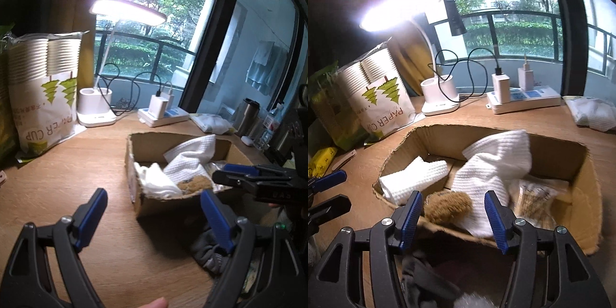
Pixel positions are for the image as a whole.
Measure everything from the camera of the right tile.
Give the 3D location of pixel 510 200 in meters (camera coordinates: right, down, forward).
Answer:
(0.058, 0.054, 0.162)

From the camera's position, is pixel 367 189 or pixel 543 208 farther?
pixel 367 189

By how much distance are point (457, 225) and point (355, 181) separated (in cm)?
26.7

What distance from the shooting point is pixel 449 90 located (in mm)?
365

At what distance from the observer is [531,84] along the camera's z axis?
315 millimetres

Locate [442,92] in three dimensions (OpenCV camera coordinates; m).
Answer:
(-0.046, -0.150, 0.338)

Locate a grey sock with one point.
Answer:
[426,282]

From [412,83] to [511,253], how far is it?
502 mm

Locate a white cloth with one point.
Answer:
(596, 113)

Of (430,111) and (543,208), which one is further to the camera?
(430,111)

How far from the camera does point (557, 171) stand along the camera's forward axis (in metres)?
0.175

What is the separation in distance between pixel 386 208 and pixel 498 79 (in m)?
0.324

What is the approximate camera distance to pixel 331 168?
31.6 cm

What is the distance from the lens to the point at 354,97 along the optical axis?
250mm

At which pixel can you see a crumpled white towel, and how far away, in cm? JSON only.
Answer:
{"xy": [493, 170], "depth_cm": 17.7}

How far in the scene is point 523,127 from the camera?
281 mm

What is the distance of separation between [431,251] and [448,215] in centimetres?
4.8

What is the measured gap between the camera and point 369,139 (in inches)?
13.92

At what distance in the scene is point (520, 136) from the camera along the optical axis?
0.145 metres

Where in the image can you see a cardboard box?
(581, 189)

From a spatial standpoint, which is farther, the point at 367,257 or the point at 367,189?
the point at 367,189

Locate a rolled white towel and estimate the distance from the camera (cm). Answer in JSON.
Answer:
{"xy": [414, 182], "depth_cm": 17.5}

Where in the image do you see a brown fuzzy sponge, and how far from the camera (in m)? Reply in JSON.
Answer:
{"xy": [448, 209], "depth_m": 0.135}
